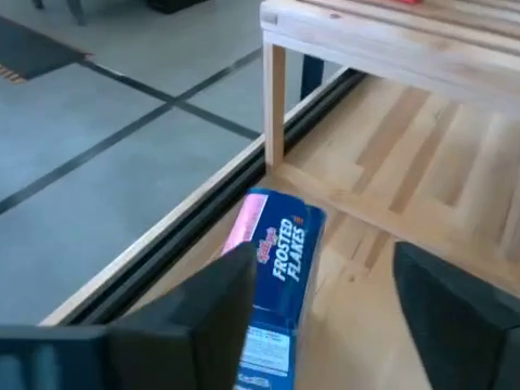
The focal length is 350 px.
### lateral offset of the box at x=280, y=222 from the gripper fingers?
left: 19 mm

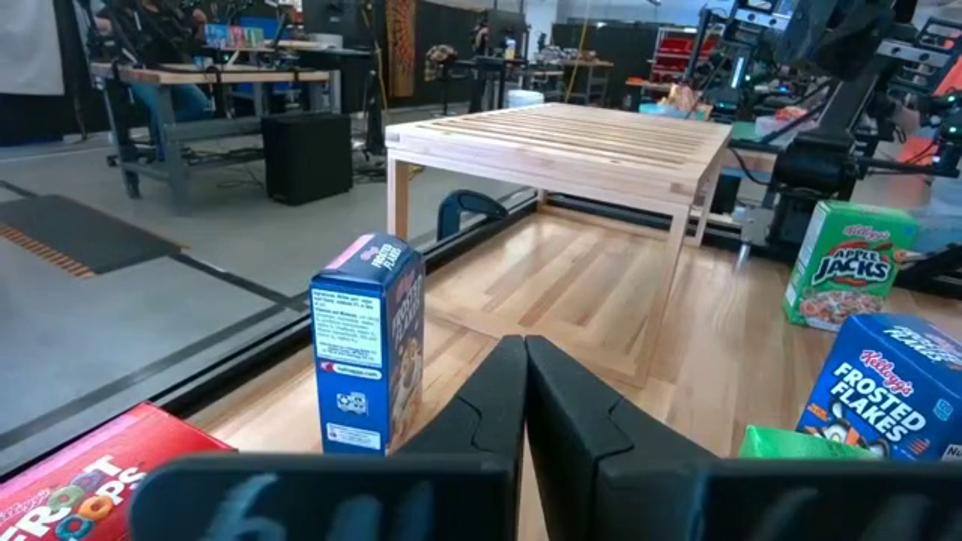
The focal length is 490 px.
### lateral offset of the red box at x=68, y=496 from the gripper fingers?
left: 111 mm

